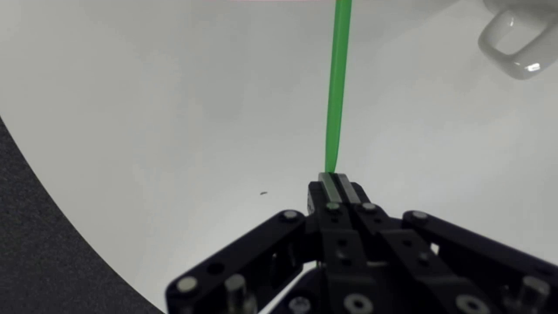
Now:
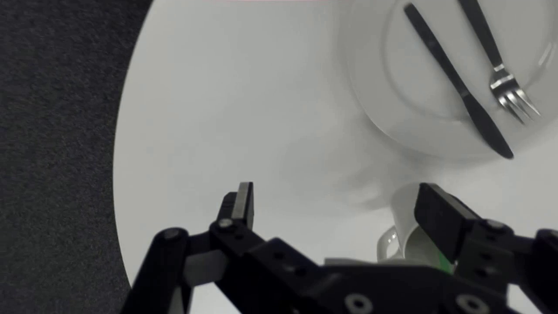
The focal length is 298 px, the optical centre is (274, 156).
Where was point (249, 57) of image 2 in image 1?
out of view
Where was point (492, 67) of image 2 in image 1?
out of view
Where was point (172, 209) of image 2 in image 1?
[96, 90]
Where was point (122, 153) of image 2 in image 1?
out of view
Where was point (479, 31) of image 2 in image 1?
out of view
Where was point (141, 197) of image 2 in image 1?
[33, 82]
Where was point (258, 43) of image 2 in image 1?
out of view
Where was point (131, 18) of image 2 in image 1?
out of view
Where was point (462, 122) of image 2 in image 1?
out of view
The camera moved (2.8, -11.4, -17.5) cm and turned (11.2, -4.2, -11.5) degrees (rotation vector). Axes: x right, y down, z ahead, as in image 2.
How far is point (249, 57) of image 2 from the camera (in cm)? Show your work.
In image 1: out of view, so can't triangulate
Depth: about 37.1 cm
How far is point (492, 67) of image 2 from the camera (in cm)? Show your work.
In image 1: out of view, so can't triangulate
Depth: about 32.4 cm
